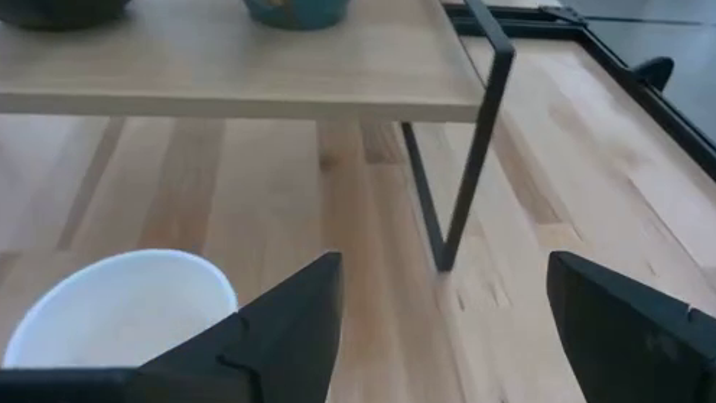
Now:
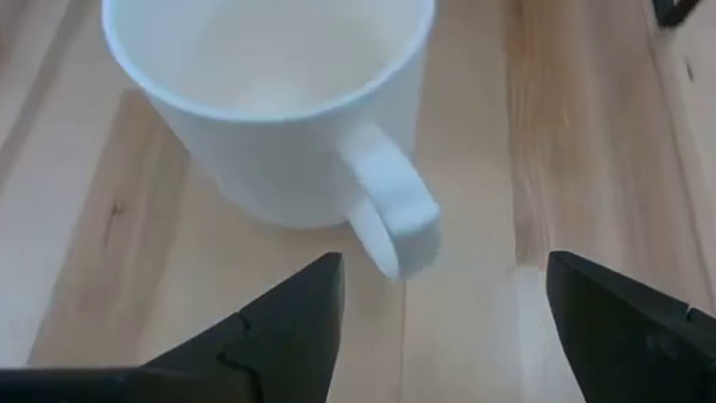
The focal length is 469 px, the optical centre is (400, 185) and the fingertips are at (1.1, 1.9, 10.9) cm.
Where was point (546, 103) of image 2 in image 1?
[360, 343]
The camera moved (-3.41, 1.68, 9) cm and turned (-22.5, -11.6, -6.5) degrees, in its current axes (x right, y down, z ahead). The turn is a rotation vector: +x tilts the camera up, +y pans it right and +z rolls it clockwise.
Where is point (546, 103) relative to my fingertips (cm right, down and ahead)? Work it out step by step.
Match in image 1: (360, 343)
Lens distortion: small
Corrected for the turn = (360, 343) rotated by (22.5, 11.6, 6.5) degrees = (449, 153)
Disparity in x = 449 - 546 = -97 px
Pixels from centre = 449 - 400 = 49 px
Depth = (focal length × move right - pixels from centre × move ahead) / disparity = (469 × (-3.41) - 49 × 9) / (-97) = (-1599.29 - 441) / (-97) = -2040.29 / (-97) = 21.0 cm
Right of the camera = (x - centre x) × depth / focal length = (546 - 400) × 21.0 / 469 = 6.5 cm
Down from the camera = (y - centre y) × depth / focal length = (103 - 185) × 21.0 / 469 = -3.7 cm
Offset = (right, down, depth) - fingertips = (6.5, -3.7, 21.0) - (1.1, 1.9, 10.9) = (5.4, -5.6, 10.1) cm
Between the fingers? no
